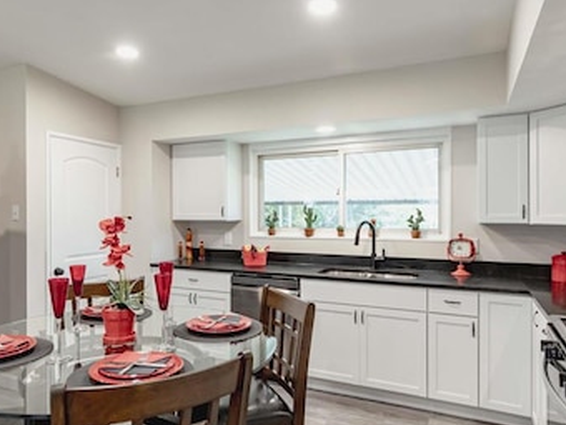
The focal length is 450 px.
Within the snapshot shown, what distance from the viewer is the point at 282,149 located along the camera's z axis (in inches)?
171

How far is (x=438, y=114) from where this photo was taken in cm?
332

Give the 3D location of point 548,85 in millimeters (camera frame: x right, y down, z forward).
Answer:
(1468, -705, 2704)

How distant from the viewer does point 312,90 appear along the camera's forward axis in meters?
3.64

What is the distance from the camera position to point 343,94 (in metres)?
3.55

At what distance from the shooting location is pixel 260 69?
3462 millimetres

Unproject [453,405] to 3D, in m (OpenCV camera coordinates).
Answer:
(1.12, 1.30, 3.13)

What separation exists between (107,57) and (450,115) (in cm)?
253

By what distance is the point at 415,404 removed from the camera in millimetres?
3235

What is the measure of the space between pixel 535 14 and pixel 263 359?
1.67 m

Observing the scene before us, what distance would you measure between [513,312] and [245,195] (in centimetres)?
248

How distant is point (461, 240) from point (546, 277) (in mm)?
613

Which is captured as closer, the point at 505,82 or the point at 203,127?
the point at 505,82

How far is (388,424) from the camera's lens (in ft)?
9.81

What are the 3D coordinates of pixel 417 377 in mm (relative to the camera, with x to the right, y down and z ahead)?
(894, 1128, 3169)

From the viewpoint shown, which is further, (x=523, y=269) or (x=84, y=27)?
(x=523, y=269)

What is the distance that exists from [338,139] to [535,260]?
5.88ft

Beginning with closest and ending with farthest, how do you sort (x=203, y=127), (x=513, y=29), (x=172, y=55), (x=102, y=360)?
(x=102, y=360), (x=513, y=29), (x=172, y=55), (x=203, y=127)

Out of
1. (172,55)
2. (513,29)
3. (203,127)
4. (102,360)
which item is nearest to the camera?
(102,360)

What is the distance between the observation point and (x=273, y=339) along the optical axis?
1.95 meters

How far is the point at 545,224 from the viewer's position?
129 inches

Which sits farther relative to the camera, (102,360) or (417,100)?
(417,100)

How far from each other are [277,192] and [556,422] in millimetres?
3004
